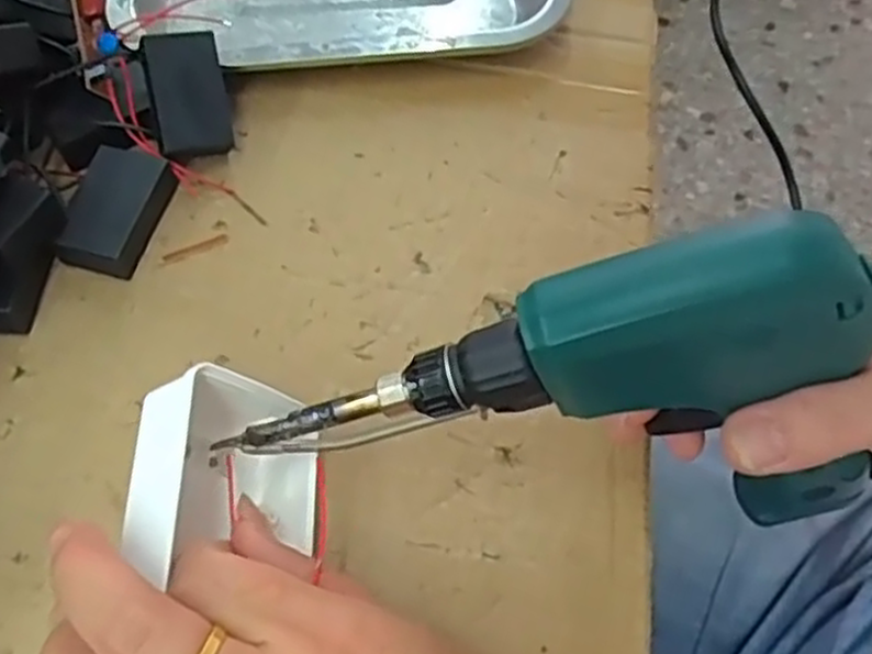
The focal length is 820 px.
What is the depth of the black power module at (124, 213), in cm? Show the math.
Endpoints: (143, 150), (83, 269)
Actual size ≈ 5.2 cm
Size in the image = √((143 - 83)² + (269 - 150)²) = 133 px
Depth = focal length · actual size / size in the image = 820 · 5.2 / 133 = 32.1 cm
